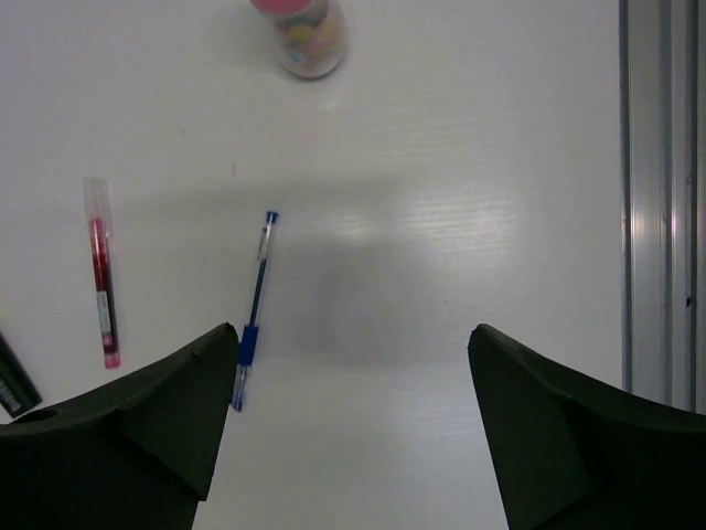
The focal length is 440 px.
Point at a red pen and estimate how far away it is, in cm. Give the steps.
Pixel: (94, 187)
Endpoints: (94, 178), (113, 368)
Apparent size = √((113 - 94)² + (368 - 178)²) = 191 px
True size ≈ 14.1 cm
Depth = focal length · true size / apparent size = 440 · 14.1 / 191 = 32.5 cm
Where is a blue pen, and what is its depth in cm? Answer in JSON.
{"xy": [250, 330], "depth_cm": 31.3}
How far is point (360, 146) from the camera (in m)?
0.303
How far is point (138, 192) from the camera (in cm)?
31.3
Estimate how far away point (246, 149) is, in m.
0.307
